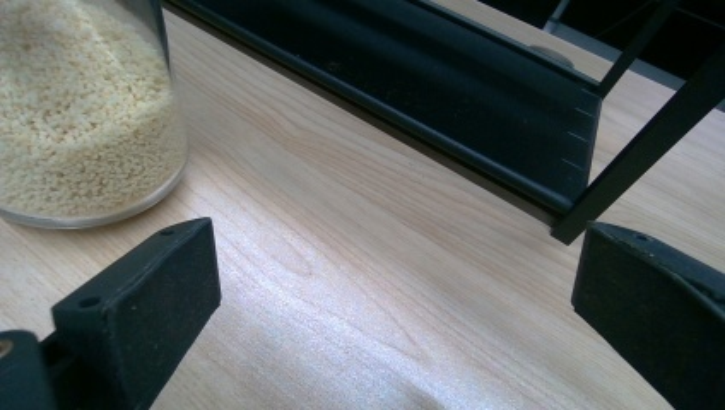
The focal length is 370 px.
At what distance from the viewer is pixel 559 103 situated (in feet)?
1.066

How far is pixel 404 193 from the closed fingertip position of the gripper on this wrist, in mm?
114

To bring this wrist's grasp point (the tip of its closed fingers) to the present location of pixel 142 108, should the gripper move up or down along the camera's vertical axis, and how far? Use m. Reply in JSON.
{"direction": "up", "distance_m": 0.047}

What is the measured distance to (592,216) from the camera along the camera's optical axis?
207 mm

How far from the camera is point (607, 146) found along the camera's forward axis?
305mm

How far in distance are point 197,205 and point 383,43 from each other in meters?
0.220

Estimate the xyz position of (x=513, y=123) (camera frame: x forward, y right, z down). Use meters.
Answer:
(0.279, 0.114, -0.061)

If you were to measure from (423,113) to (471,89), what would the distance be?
69 millimetres

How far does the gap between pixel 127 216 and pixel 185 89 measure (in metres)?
0.114

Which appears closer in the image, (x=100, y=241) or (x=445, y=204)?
(x=100, y=241)

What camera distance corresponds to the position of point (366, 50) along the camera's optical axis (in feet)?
0.998

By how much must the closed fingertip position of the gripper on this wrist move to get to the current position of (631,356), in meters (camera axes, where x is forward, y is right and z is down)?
(-0.035, 0.048, 0.025)

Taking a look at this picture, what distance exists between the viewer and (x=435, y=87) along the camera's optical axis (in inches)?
11.32

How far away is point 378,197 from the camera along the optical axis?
0.217 metres

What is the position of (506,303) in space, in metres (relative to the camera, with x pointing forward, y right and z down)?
(0.186, 0.073, 0.050)

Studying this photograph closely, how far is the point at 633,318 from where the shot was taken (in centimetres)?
7.6

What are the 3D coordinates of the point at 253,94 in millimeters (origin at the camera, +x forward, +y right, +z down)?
(257, -75, -76)

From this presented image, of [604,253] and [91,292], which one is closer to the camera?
[91,292]

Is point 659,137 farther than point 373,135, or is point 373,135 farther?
point 373,135

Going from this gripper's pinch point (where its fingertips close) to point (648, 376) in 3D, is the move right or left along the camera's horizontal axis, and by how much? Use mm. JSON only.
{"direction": "right", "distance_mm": 49}

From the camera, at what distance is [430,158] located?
0.826 ft

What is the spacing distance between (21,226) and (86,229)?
0.025 m

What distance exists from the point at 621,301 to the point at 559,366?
0.366ft

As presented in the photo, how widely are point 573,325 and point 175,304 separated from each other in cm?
18.6

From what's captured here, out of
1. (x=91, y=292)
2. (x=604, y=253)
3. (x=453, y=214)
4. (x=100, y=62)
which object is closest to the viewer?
(x=91, y=292)

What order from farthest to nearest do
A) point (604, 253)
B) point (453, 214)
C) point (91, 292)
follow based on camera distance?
point (453, 214) > point (604, 253) > point (91, 292)

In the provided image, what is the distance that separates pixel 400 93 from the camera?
270 mm
